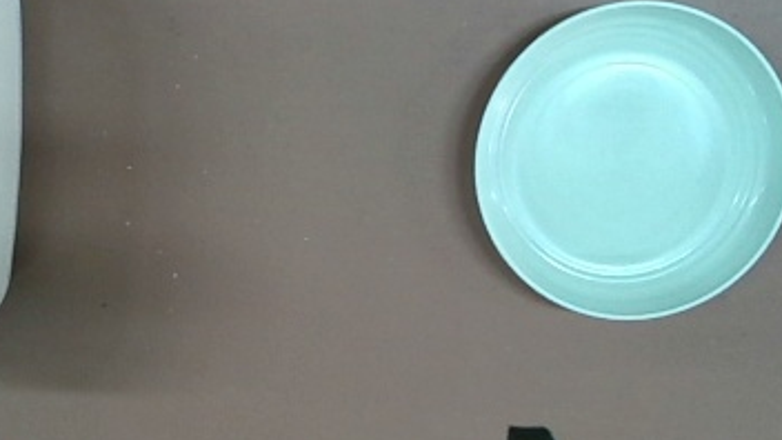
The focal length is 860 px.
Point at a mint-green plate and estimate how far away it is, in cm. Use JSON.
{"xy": [638, 138], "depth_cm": 54.2}
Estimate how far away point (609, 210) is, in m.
0.546
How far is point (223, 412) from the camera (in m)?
0.571
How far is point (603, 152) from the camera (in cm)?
54.2
